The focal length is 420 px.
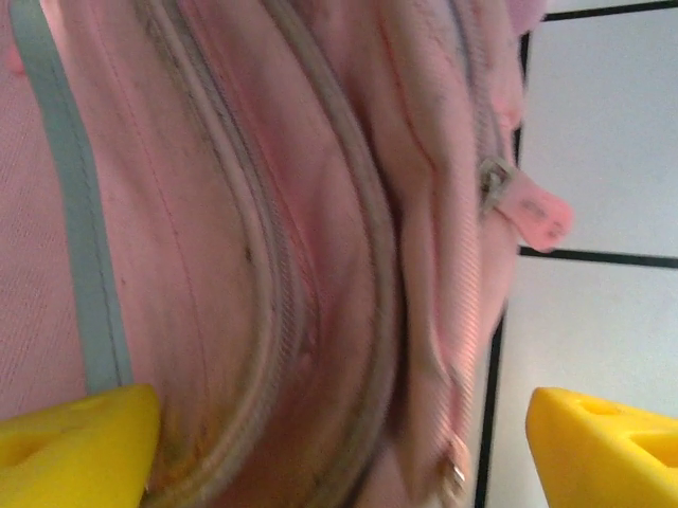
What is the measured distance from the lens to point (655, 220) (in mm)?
137

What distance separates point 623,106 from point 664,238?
2.00 inches

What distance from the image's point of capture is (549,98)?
16.0cm

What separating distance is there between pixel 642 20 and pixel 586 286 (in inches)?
4.09

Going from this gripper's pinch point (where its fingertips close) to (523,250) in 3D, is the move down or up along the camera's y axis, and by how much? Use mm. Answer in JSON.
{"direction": "up", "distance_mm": 36}

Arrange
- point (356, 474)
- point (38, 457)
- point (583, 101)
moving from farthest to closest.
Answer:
1. point (583, 101)
2. point (356, 474)
3. point (38, 457)

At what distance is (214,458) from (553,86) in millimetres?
170

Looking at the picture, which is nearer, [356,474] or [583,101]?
[356,474]

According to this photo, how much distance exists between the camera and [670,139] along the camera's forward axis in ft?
0.466

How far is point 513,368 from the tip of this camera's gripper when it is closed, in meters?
0.075

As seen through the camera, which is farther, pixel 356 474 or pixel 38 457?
pixel 356 474

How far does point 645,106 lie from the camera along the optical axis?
0.147 m

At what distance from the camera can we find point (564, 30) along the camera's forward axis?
0.540ft

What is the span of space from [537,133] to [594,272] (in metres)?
0.056

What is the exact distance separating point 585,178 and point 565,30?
6.4 centimetres

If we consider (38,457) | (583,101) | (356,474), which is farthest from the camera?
(583,101)

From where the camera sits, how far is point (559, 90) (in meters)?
0.159

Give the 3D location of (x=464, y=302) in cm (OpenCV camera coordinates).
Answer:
(2.5, 0.9, 8.1)

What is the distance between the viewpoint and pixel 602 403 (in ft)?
0.271

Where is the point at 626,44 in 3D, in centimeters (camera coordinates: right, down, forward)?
(10.8, -7.9, 15.5)

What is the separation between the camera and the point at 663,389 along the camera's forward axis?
12.5 cm

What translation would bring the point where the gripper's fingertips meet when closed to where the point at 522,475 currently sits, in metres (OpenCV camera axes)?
(0.058, 0.036, 0.038)

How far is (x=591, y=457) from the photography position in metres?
0.074

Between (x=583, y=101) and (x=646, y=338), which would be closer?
(x=646, y=338)

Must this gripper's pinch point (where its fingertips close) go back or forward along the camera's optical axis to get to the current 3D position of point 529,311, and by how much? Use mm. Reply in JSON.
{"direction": "forward", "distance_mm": 49}

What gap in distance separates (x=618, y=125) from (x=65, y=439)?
18.3cm

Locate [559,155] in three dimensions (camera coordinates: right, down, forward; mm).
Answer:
(82, -37, 153)
